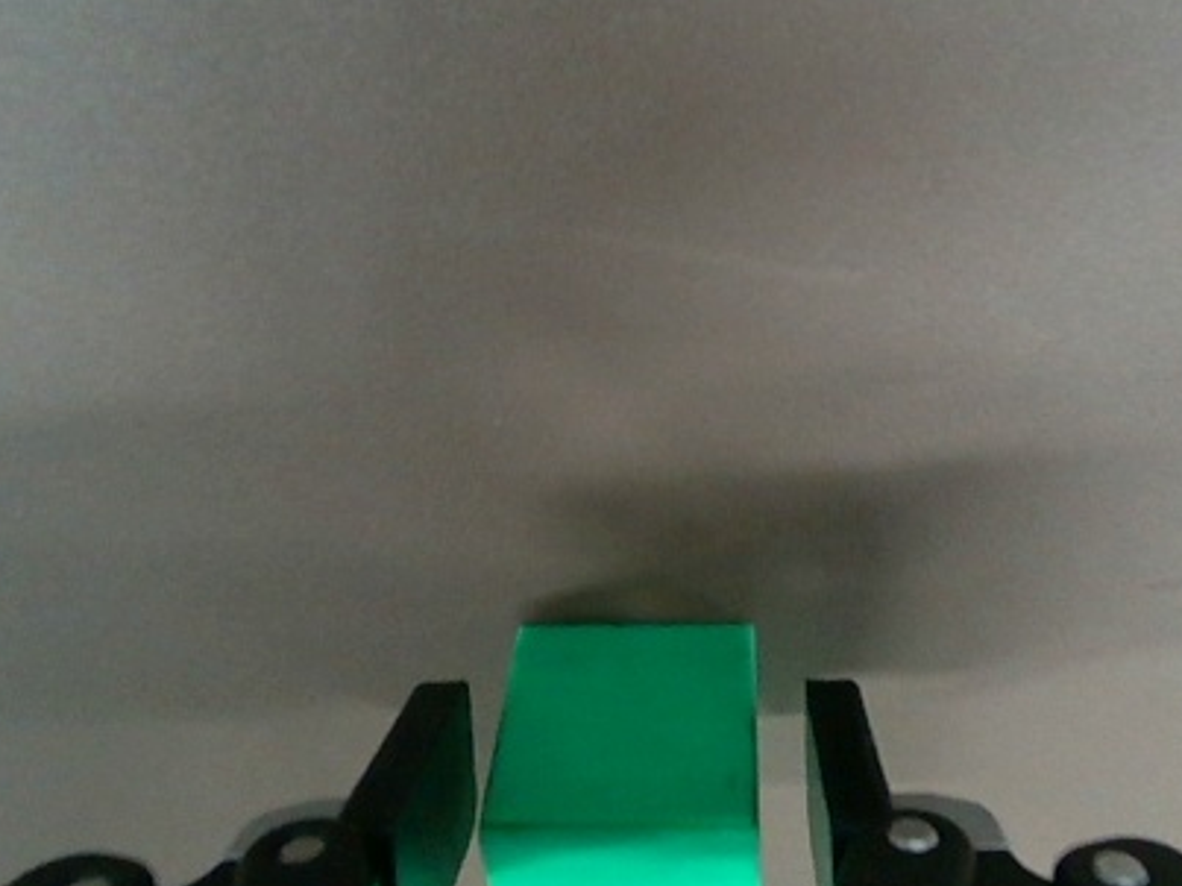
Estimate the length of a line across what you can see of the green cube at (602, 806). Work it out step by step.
Real size ~ 3.3 cm
Endpoints: (485, 806), (755, 806)
Size in the image = 755 - 485 = 270 px
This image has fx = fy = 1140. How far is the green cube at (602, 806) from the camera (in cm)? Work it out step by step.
Depth = focal length * real size / size in the image = 1140 * 3.3 / 270 = 13.9 cm
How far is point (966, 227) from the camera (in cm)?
13.2
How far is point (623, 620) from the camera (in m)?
0.17
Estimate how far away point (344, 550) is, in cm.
15.9
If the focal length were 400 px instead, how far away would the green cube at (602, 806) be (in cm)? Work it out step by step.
Depth = focal length * real size / size in the image = 400 * 3.3 / 270 = 4.9 cm
